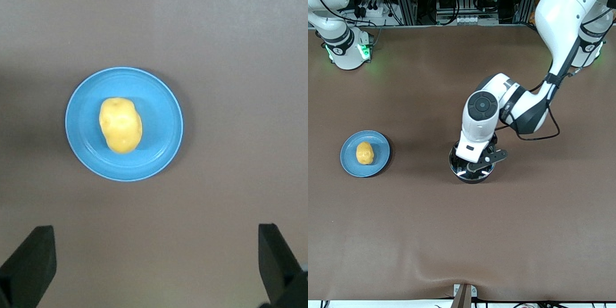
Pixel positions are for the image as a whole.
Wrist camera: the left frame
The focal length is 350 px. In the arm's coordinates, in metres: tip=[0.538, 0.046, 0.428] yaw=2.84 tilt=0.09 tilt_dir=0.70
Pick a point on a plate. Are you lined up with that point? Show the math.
Plate: pixel (161, 148)
Going straight down, the gripper lands at: (182, 92)
Error right in the picture ≈ -0.038 m
Error up in the picture ≈ -0.098 m
Picture right, in the arm's axes = (cos(yaw), sin(yaw)) = (cos(2.84), sin(2.84)) = (-0.955, 0.297)
Picture up, in the arm's axes = (-sin(yaw), cos(yaw)) = (-0.297, -0.955)
Move = error right × picture right + error up × picture up = -0.038 × (-0.955, 0.297) + (-0.098) × (-0.297, -0.955) = (0.065, 0.082) m
New position = tip + move = (0.538, 0.046) + (0.065, 0.082) = (0.603, 0.128) m
Distance to move = √(0.065² + 0.082²) = 0.105 m
Lined up (within 0.02 m)? 0.105 ≥ 0.02, so no
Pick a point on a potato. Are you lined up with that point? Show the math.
Potato: pixel (120, 125)
Going straight down, the gripper lands at: (182, 92)
Error right in the picture ≈ -0.097 m
Error up in the picture ≈ -0.043 m
Picture right, in the arm's axes = (cos(yaw), sin(yaw)) = (cos(2.84), sin(2.84)) = (-0.955, 0.297)
Picture up, in the arm's axes = (-sin(yaw), cos(yaw)) = (-0.297, -0.955)
Move = error right × picture right + error up × picture up = -0.097 × (-0.955, 0.297) + (-0.043) × (-0.297, -0.955) = (0.105, 0.012) m
New position = tip + move = (0.538, 0.046) + (0.105, 0.012) = (0.643, 0.058) m
Distance to move = √(0.105² + 0.012²) = 0.106 m
Lined up (within 0.02 m)? 0.106 ≥ 0.02, so no
